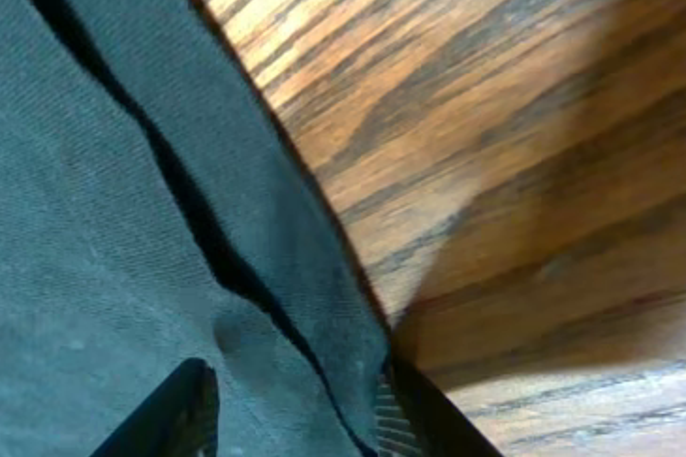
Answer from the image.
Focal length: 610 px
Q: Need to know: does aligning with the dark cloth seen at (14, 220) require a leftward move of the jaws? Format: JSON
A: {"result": true}
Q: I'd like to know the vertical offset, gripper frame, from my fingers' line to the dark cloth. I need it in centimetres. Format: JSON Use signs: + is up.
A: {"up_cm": 1.6}
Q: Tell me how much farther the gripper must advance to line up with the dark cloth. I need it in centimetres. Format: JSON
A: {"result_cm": 2.5}
